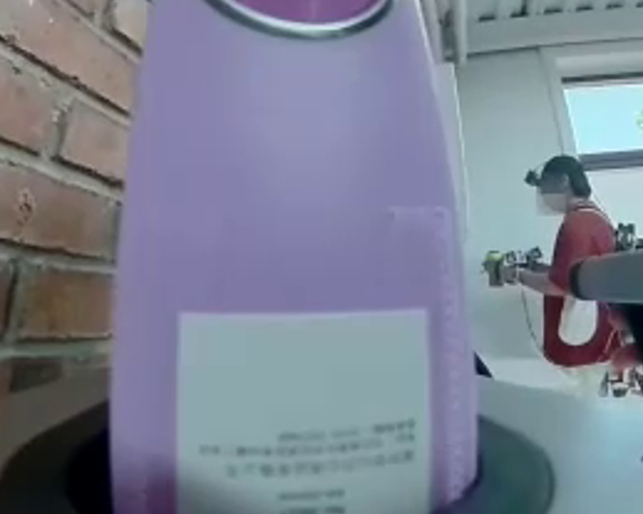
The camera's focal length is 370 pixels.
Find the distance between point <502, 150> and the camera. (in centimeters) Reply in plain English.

Seen from the camera, point <502, 150> lies at a depth of 229.1 centimeters.

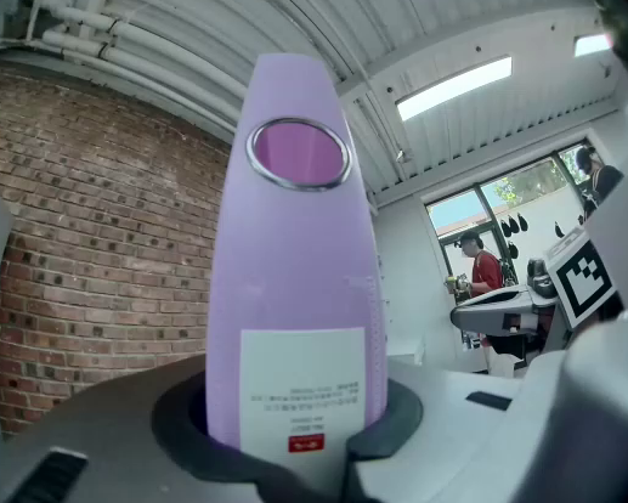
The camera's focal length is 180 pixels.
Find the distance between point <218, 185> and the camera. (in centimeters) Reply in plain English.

Seen from the camera, point <218, 185> lies at a depth of 107.7 centimeters.

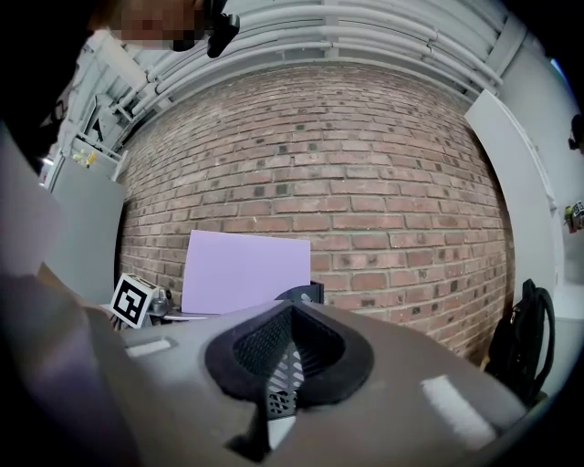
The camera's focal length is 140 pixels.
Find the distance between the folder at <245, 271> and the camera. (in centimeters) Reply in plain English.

Seen from the camera, the folder at <245, 271> lies at a depth of 23.8 centimeters.

